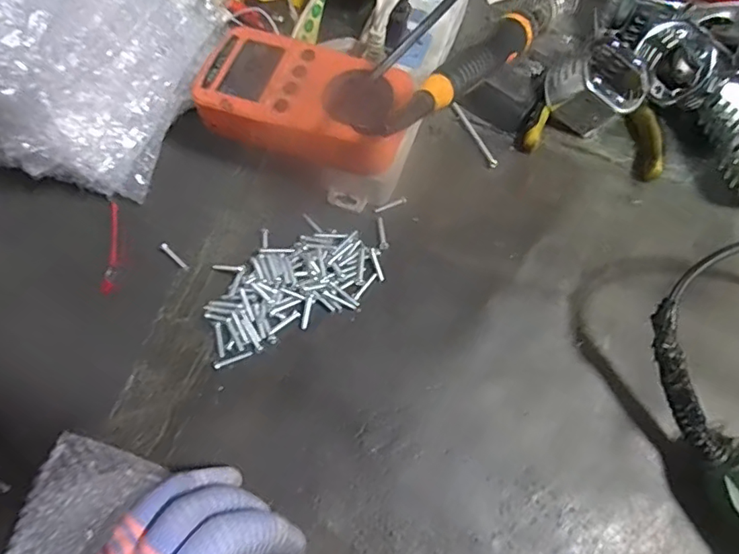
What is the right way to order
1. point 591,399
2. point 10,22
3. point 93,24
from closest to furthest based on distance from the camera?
point 10,22, point 93,24, point 591,399

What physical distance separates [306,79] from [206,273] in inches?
5.46

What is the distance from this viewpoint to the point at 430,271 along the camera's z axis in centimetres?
33.7

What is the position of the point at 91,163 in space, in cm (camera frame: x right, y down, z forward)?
(-16.9, -6.9, 31.7)

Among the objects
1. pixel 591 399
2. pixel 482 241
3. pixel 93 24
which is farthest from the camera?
pixel 482 241

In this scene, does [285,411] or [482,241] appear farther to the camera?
[482,241]

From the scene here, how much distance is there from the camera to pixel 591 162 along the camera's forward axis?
0.369 m

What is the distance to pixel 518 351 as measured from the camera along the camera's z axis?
0.319 metres

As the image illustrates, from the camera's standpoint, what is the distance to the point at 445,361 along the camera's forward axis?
12.45 inches

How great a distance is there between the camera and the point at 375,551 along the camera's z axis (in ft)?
0.914

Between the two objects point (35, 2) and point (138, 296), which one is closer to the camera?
point (35, 2)

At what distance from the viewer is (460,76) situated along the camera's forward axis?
26.2 cm

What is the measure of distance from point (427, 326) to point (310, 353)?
7.4 centimetres

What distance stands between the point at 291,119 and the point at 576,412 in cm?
23.9

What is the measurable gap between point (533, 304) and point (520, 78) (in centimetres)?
17.6

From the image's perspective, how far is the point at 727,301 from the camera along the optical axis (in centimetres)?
33.1

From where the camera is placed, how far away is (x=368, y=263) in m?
0.338

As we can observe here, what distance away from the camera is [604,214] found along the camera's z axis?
1.158 feet

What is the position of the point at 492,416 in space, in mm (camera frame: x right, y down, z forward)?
(72, 81, 304)

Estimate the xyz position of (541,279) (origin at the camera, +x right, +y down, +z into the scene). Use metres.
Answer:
(0.111, 0.001, 0.336)

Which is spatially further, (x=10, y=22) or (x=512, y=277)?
(x=512, y=277)

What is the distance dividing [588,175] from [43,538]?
0.391 meters
